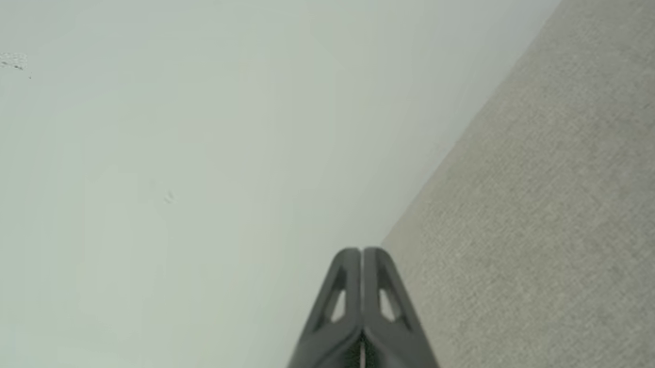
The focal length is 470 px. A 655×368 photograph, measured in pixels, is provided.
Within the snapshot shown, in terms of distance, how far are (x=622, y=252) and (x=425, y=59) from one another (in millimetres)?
447

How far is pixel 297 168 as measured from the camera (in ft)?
2.237

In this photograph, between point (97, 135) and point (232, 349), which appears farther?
point (232, 349)

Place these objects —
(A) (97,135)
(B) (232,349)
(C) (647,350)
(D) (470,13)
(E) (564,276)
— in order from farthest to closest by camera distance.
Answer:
(B) (232,349) → (A) (97,135) → (D) (470,13) → (E) (564,276) → (C) (647,350)

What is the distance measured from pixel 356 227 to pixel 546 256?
0.491 meters

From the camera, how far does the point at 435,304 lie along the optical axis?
30.9 centimetres

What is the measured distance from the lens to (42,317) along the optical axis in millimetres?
858

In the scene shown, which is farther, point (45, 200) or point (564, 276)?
point (45, 200)

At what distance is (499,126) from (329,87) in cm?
29.9

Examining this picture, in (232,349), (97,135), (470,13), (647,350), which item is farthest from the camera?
(232,349)

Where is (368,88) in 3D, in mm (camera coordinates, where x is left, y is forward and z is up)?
(-55, 621, 124)

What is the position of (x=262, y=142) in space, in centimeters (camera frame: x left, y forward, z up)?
(9.1, 66.6, 5.8)

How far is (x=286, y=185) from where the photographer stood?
2.280ft

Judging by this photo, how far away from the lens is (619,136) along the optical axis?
229mm

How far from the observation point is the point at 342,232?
0.727 meters

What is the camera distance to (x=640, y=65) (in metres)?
0.243

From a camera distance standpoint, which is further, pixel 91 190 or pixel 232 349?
pixel 232 349

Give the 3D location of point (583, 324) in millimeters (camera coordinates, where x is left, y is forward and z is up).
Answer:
(-114, 192, -62)

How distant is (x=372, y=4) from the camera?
574mm

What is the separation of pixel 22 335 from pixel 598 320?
3.351 ft

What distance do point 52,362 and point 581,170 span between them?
1.036 meters

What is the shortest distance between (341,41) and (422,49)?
0.334 ft

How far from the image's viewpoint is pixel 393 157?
2.174 ft
